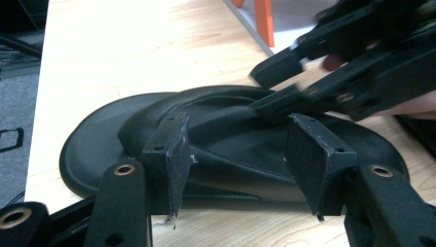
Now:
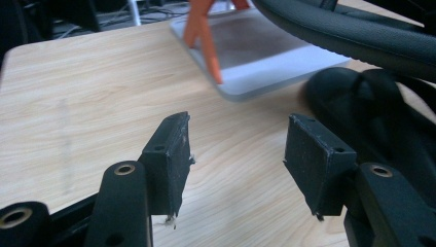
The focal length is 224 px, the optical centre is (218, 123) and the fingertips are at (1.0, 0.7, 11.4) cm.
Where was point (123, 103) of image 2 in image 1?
[171, 58]
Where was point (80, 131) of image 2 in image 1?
[129, 83]
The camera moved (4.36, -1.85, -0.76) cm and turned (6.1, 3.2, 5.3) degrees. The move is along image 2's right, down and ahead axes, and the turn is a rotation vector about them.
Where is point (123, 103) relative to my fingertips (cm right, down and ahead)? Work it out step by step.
Match in image 1: (171, 58)
Lens distortion: small
With the camera's turn undone = (171, 58) rotated by (-6.1, -3.2, -5.3) degrees = (154, 88)
Shift in x = 154 − 123 = 31 px
Pixels from centre = 154 − 218 = -64 px
Depth = (focal length × move right − pixels from centre × move ahead) ÷ shift = (224 × 4.36 − (-64) × (-0.76)) ÷ 31 = (976.64 − 48.64) ÷ 31 = 928 ÷ 31 = 29.9 cm
Right of the camera = (x − centre x) × depth ÷ focal length = (123 − 218) × 29.9 ÷ 224 = -12.7 cm
Down from the camera = (y − centre y) × depth ÷ focal length = (103 − 123) × 29.9 ÷ 224 = -2.7 cm
Offset = (right, down, depth) − fingertips = (-12.7, -2.7, 29.9) − (1.0, 0.7, 11.4) = (-13.7, -3.4, 18.5) cm
If I closed now, would that point be between the fingertips? no
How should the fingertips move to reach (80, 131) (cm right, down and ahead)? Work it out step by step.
Match in image 1: (129, 83)
Lens distortion: small
With the camera's turn undone = (129, 83) rotated by (-6.1, -3.2, -5.3) degrees = (113, 116)
Shift in x = 113 − 80 = 33 px
Pixels from centre = 113 − 218 = -105 px
Depth = (focal length × move right − pixels from centre × move ahead) ÷ shift = (224 × 4.36 − (-105) × (-0.76)) ÷ 33 = (976.64 − 79.8) ÷ 33 = 896.84 ÷ 33 = 27.2 cm
Right of the camera = (x − centre x) × depth ÷ focal length = (80 − 218) × 27.2 ÷ 224 = -16.8 cm
Down from the camera = (y − centre y) × depth ÷ focal length = (131 − 123) × 27.2 ÷ 224 = 1.0 cm
Offset = (right, down, depth) − fingertips = (-16.8, 1.0, 27.2) − (1.0, 0.7, 11.4) = (-17.8, 0.3, 15.8) cm
If I closed now, would that point be between the fingertips? no
